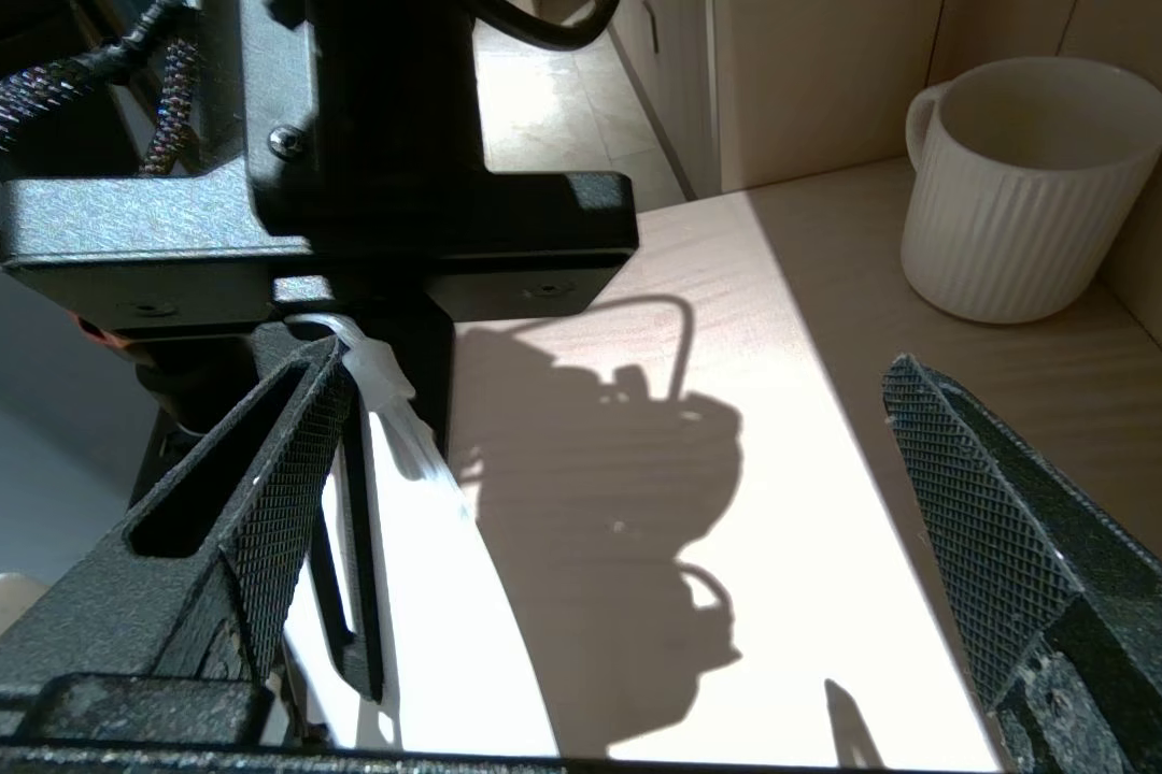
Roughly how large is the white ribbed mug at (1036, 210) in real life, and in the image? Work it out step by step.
True size: about 12.6 cm
Edge pixels: (1032, 320), (1042, 58)
Size in the image = sqrt((1042 - 1032)^2 + (320 - 58)^2) = 262 px
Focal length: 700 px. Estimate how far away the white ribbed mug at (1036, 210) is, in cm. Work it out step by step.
Distance from the camera = focal length * true size / size in the image = 700 * 12.6 / 262 = 33.7 cm
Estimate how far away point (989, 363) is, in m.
0.343
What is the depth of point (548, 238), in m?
0.148
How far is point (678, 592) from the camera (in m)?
0.300
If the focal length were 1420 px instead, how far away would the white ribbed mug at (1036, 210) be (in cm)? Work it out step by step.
Distance from the camera = focal length * true size / size in the image = 1420 * 12.6 / 262 = 68.3 cm
